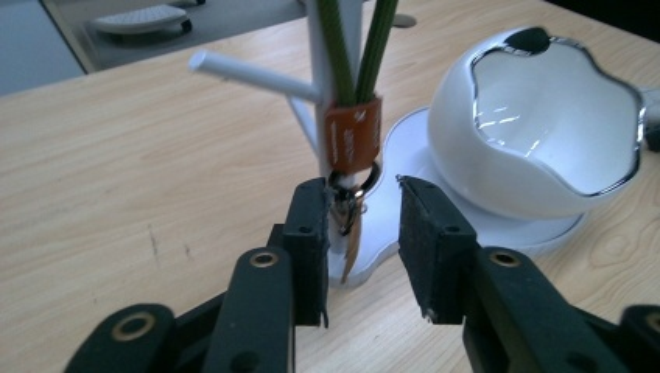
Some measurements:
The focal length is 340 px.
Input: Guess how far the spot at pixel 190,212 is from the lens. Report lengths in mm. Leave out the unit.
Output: 271
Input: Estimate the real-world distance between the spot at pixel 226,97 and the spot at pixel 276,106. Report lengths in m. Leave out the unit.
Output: 0.061
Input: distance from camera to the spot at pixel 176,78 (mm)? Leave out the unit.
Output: 402
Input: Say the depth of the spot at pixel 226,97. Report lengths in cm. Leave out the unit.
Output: 37.6
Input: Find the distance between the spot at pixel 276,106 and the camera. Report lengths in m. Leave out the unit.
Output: 0.362
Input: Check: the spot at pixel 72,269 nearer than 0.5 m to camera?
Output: yes
